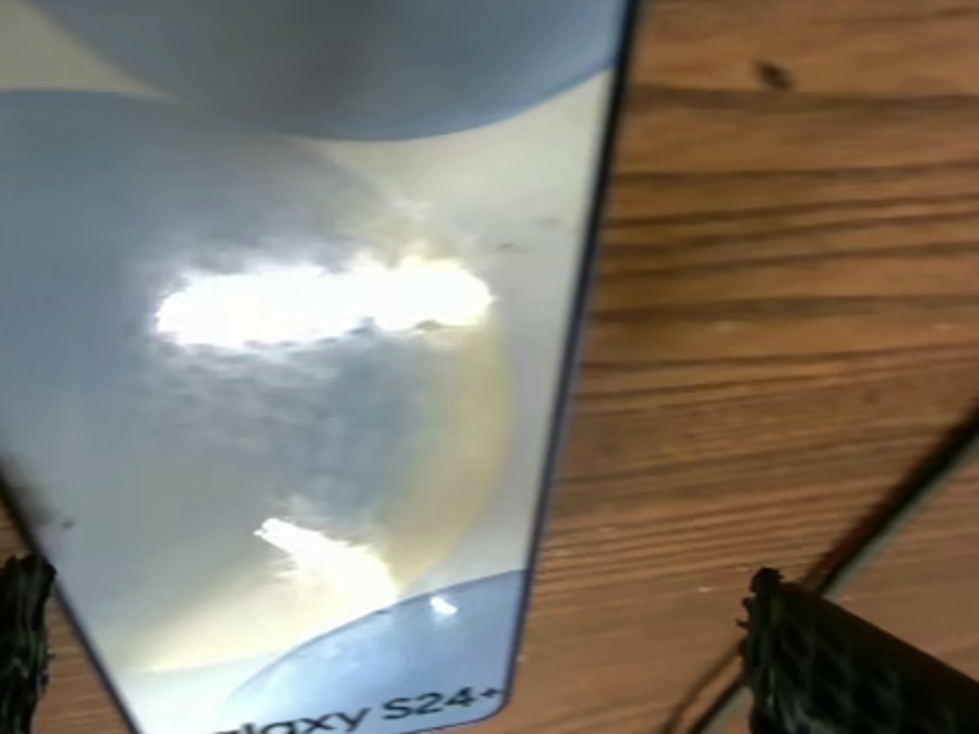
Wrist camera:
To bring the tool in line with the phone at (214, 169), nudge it left.
